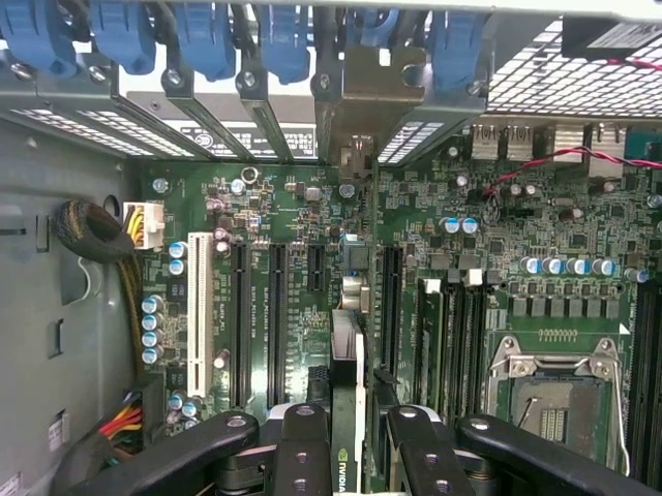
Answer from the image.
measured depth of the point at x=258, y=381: 0.22 m
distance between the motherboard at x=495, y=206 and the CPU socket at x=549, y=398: 0.11 m
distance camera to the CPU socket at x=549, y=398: 0.23 m
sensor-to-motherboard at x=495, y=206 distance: 0.22 m
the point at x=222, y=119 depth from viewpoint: 0.14 m
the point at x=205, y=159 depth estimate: 0.21 m
